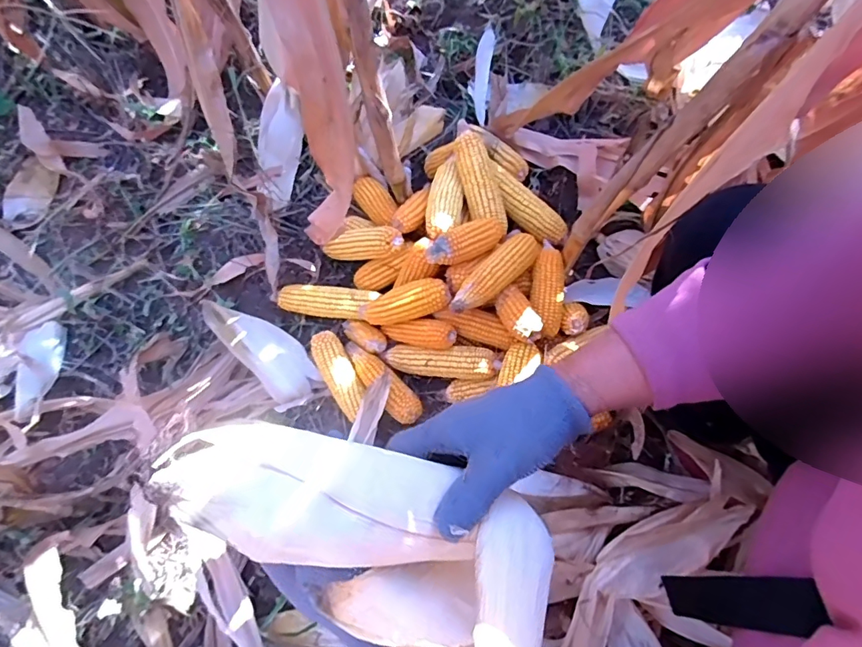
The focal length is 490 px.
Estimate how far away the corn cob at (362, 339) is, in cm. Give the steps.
Endpoints: (342, 324), (386, 347)
True size ≈ 8.0 cm
Size in the image = sqrt((386 - 342)^2 + (347 - 324)^2) = 50 px
Distance from the camera = focal length * true size / size in the image = 490 * 8.0 / 50 = 78.4 cm
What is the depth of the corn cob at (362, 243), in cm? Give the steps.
Endpoints: (322, 247), (404, 241)
True size ≈ 13.2 cm
Size in the image = sqrt((404 - 322)^2 + (247 - 241)^2) = 82 px
Distance from the camera = focal length * true size / size in the image = 490 * 13.2 / 82 = 78.9 cm
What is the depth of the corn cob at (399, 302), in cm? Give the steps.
Endpoints: (361, 318), (448, 288)
True size ≈ 13.8 cm
Size in the image = sqrt((448 - 361)^2 + (318 - 288)^2) = 92 px
Distance from the camera = focal length * true size / size in the image = 490 * 13.8 / 92 = 73.5 cm
